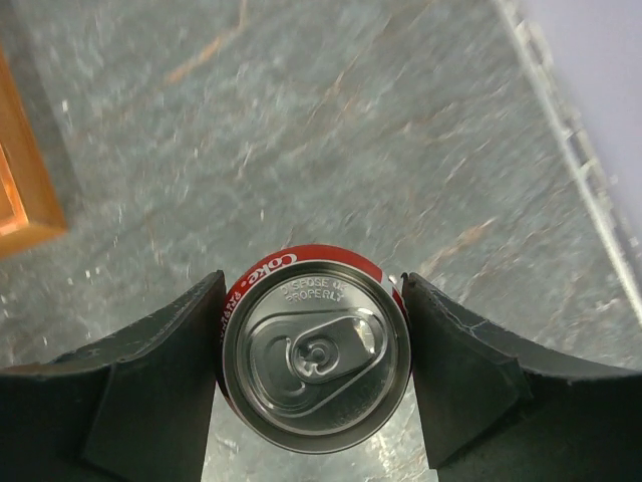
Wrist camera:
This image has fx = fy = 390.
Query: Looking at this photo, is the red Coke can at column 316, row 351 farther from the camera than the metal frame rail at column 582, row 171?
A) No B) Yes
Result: A) No
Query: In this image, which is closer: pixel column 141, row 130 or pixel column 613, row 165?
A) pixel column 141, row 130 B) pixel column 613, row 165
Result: A) pixel column 141, row 130
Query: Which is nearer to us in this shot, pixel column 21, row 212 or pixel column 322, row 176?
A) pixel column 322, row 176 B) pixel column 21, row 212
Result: B) pixel column 21, row 212
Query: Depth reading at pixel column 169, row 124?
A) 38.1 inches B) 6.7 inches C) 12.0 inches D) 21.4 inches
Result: C) 12.0 inches
